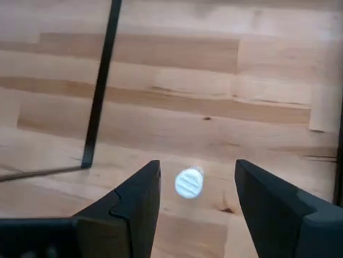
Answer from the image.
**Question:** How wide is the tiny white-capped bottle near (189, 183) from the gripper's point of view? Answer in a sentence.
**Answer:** The width of the tiny white-capped bottle near (189, 183) is 2.8 centimeters.

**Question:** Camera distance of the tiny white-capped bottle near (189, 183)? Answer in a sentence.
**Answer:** The estimated depth of the tiny white-capped bottle near (189, 183) from the camera is 22.6 centimeters.

